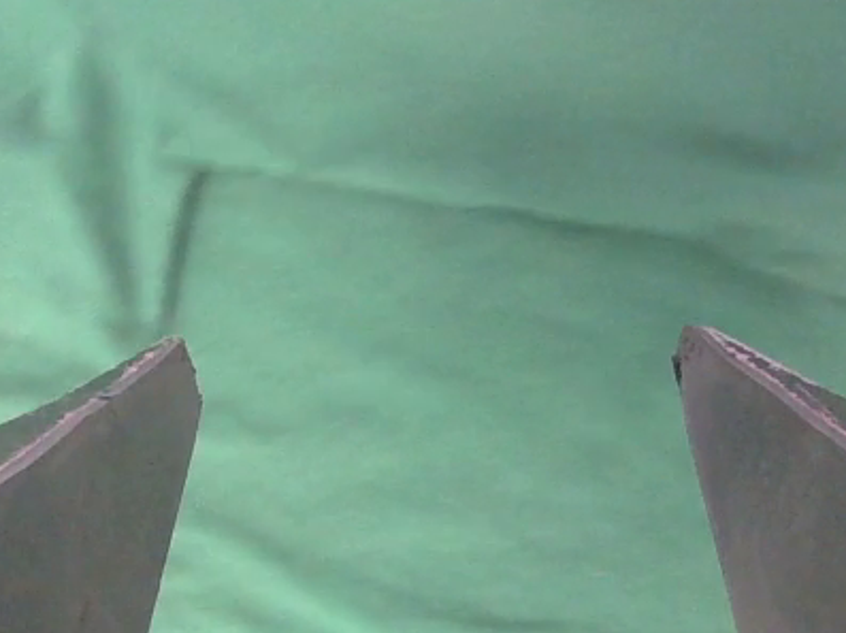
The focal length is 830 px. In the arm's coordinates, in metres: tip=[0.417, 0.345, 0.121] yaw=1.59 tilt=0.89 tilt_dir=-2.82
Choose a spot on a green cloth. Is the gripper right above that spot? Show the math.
Green cloth: at (412, 103)
Going straight down, the gripper lands at: (561, 297)
Offset right in the image ≈ -0.047 m
Offset up in the image ≈ 0.059 m
Image right, in the arm's axes = (cos(yaw), sin(yaw)) = (cos(1.59), sin(1.59)) = (-0.019, 1.000)
Image up, in the arm's axes = (-sin(yaw), cos(yaw)) = (-1.000, -0.019)
Move = offset right × image right + offset up × image up = -0.047 × (-0.019, 1.000) + 0.059 × (-1.000, -0.019) = (-0.058, -0.048) m
New position = tip + move = (0.417, 0.345) + (-0.058, -0.048) = (0.359, 0.297) m
Length of the move = √((-0.058)² + (-0.048)²) = 0.075 m
Lined up (within 0.02 m)? 0.075 ≥ 0.02, so no
